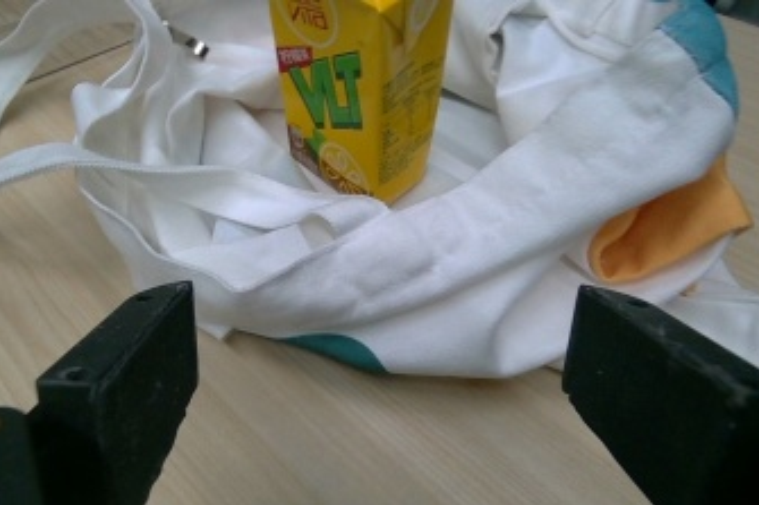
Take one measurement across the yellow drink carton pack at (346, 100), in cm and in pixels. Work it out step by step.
True span: about 6.9 cm
Endpoints: (284, 100), (438, 100)
Apparent span = 438 - 284 = 154 px
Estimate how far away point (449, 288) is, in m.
0.17
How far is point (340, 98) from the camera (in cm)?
20.0
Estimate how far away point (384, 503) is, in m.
0.17
